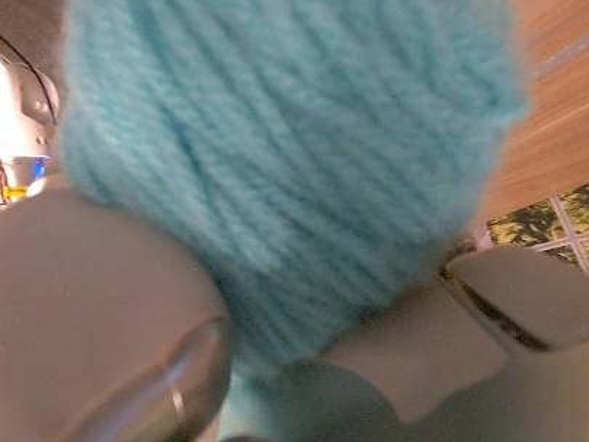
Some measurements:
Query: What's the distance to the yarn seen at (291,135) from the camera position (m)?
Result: ~0.062 meters
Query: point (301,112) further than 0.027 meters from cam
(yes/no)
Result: Yes
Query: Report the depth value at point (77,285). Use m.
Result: ~0.057 meters
